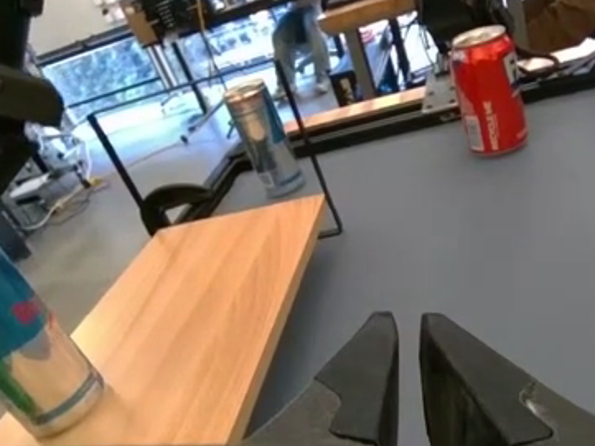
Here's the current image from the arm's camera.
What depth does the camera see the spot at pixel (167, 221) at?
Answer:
70.9 centimetres
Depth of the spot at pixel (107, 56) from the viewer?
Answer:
414.7 centimetres
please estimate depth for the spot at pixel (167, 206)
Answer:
71.3 centimetres
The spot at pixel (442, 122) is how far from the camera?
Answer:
70.3 centimetres
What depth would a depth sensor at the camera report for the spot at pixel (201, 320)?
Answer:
40.9 centimetres
